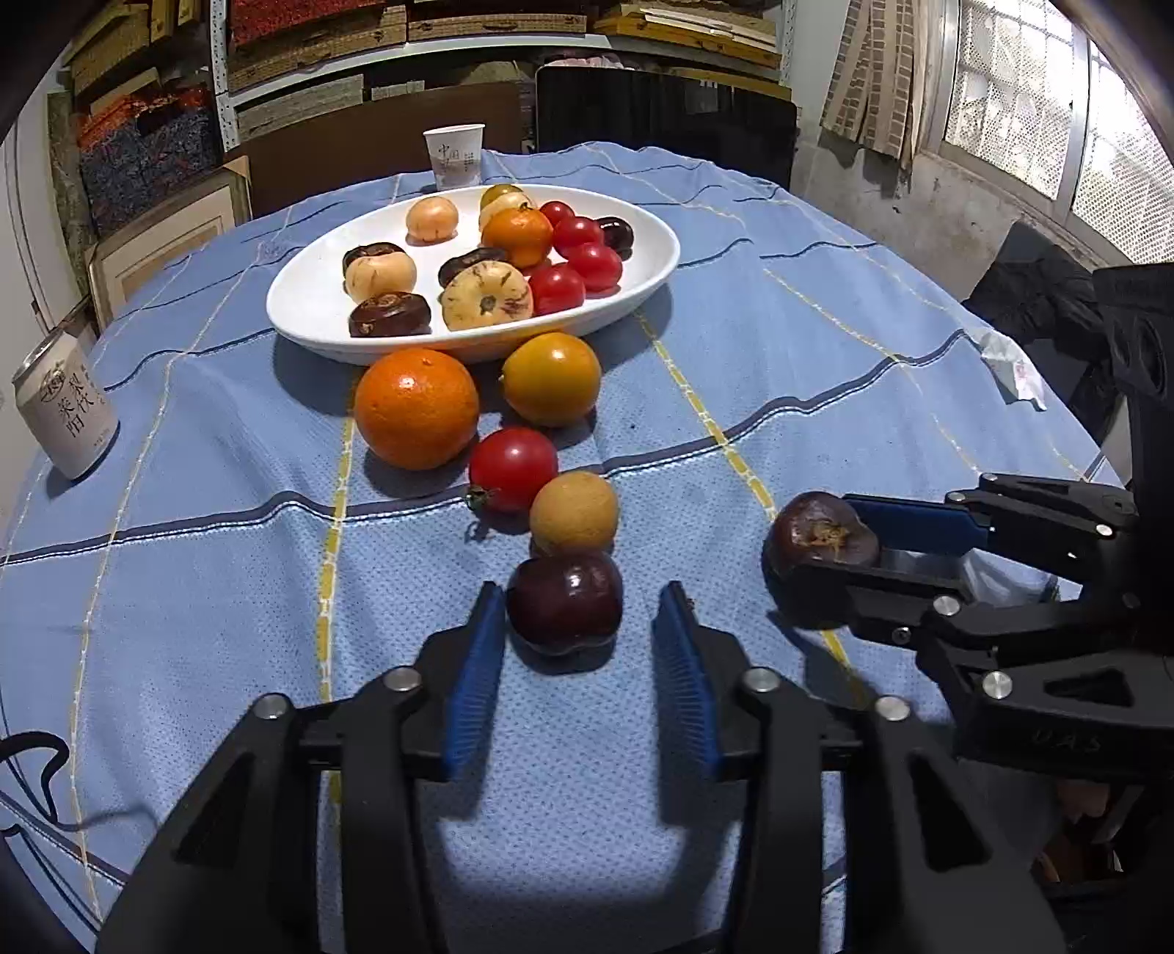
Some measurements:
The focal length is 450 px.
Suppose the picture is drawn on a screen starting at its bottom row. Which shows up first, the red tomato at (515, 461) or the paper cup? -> The red tomato
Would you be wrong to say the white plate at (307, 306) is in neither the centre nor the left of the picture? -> Yes
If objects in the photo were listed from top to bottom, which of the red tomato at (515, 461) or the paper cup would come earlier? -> The paper cup
